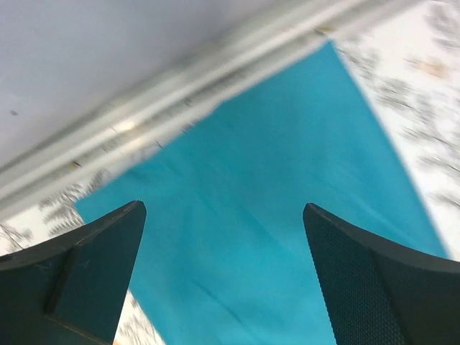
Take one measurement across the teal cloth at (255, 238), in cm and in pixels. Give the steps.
Real size ≈ 24.8 cm
Edge pixels: (144, 311), (393, 149)
Apparent size = √((393 - 144)² + (311 - 149)²) = 297 px
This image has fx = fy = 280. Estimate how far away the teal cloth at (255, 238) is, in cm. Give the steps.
Distance = focal length × real size / apparent size = 280 × 24.8 / 297 = 23.4 cm
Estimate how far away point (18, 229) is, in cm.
25.3
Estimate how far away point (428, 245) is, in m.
0.219
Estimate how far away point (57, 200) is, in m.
0.246
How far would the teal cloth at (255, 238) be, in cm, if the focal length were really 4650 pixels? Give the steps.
Distance = focal length × real size / apparent size = 4650 × 24.8 / 297 = 388.3 cm
